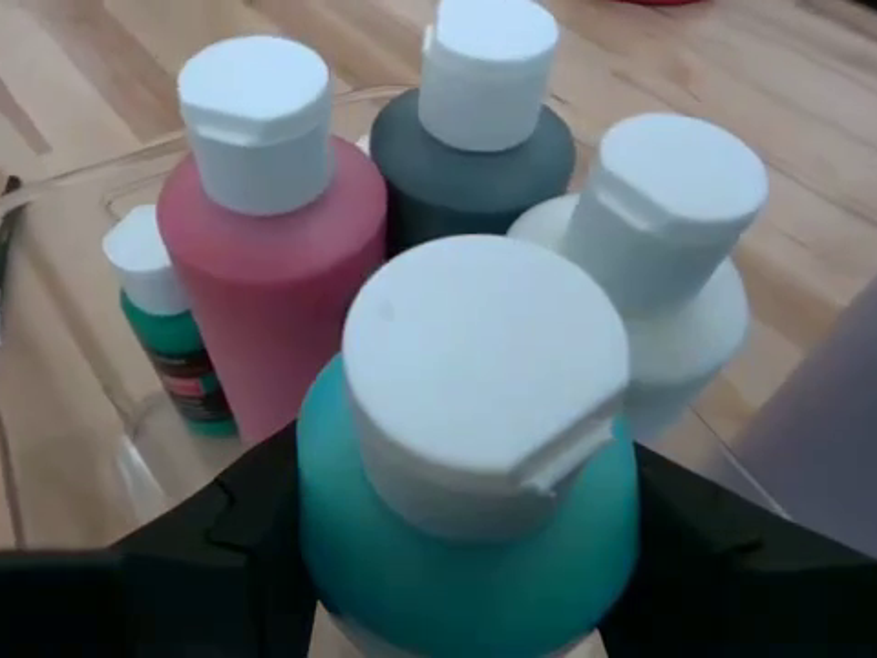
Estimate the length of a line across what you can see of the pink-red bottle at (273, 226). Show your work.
Real span ≈ 4.7 cm
Edge pixels: (175, 267), (383, 182)
Span in the image = √((383 − 175)² + (267 − 182)²) = 225 px
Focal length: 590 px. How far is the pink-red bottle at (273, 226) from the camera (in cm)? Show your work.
Distance from the camera = focal length × real span / span in the image = 590 × 4.7 / 225 = 12.3 cm
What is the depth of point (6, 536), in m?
0.219
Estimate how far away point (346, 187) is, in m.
0.123
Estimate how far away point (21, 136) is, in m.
0.352
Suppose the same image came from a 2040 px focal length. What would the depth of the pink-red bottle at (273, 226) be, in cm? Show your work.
Distance from the camera = focal length × real span / span in the image = 2040 × 4.7 / 225 = 42.6 cm
